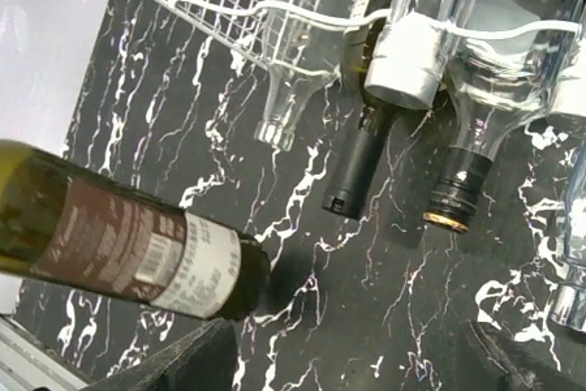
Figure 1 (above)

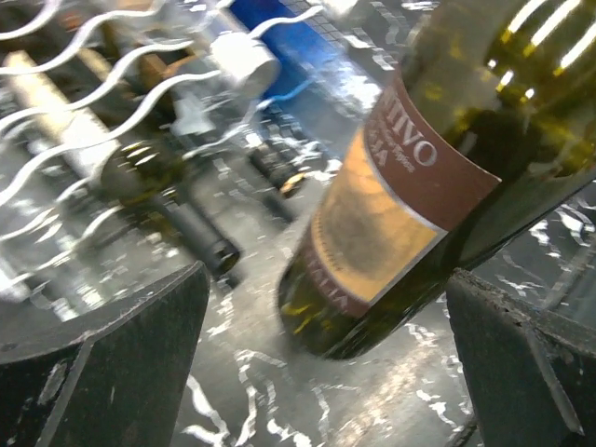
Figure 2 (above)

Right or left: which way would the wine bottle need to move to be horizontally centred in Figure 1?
Right
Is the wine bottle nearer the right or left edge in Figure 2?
Right
